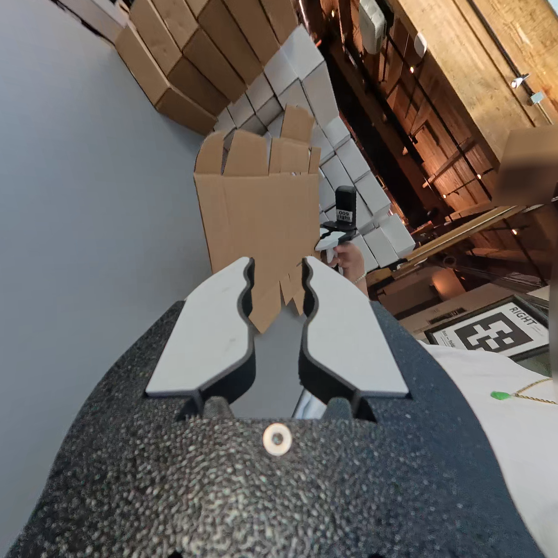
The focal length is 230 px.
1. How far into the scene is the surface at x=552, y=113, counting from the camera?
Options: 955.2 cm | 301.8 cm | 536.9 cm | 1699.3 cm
301.8 cm
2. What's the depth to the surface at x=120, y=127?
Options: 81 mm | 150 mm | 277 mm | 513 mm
277 mm
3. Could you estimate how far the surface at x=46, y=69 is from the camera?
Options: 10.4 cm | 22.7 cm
22.7 cm
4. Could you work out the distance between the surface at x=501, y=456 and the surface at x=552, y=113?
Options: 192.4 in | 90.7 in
192.4 in
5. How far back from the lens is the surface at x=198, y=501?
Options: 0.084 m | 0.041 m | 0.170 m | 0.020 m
0.041 m
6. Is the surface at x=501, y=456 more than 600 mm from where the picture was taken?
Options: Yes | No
No
